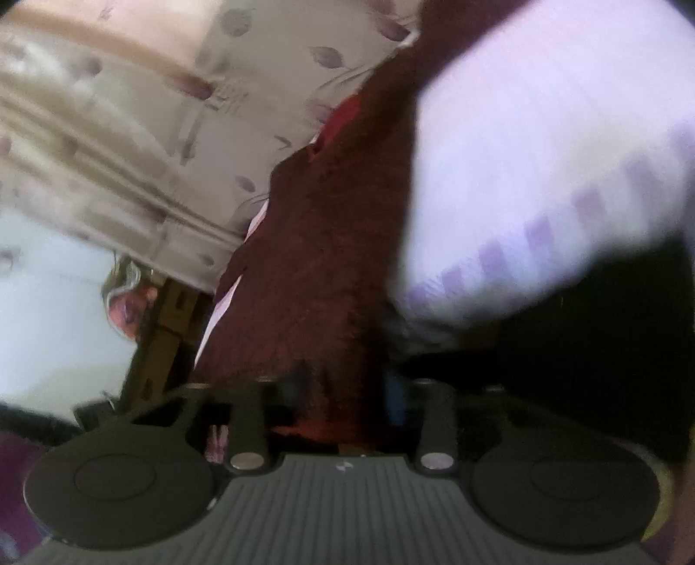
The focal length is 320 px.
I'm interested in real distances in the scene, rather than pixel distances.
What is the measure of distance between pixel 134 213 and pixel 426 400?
127.9 cm

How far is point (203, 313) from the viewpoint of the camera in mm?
1350

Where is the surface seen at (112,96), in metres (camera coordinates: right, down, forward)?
(-0.700, -0.587, 0.669)

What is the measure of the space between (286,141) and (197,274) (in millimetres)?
824

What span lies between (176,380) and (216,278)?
1.620 ft

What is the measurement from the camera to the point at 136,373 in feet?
3.69

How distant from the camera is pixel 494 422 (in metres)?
0.07

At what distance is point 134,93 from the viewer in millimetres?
673

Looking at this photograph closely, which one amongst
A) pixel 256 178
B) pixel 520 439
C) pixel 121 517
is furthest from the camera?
pixel 256 178

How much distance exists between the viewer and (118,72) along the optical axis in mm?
612

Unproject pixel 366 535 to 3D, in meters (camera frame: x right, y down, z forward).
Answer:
(0.004, 0.037, 0.038)

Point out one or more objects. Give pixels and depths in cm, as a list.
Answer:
- cabinet (169, 313): 126.6 cm

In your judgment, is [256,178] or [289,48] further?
[256,178]

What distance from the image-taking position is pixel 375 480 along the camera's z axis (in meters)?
0.05

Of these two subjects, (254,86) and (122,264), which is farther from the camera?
(122,264)

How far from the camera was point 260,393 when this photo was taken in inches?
3.37

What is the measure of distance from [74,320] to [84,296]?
15.4 centimetres

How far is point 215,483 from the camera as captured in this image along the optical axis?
1.88 inches
